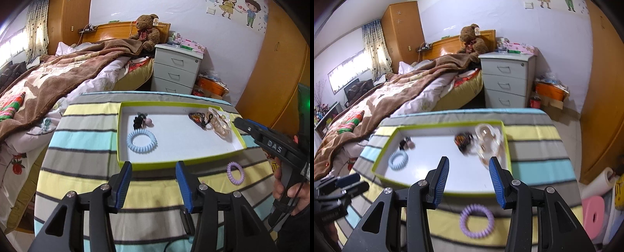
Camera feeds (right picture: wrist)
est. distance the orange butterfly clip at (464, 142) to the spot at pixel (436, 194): 0.170 metres.
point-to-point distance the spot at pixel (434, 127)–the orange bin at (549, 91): 1.032 metres.
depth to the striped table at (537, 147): 0.217 metres.
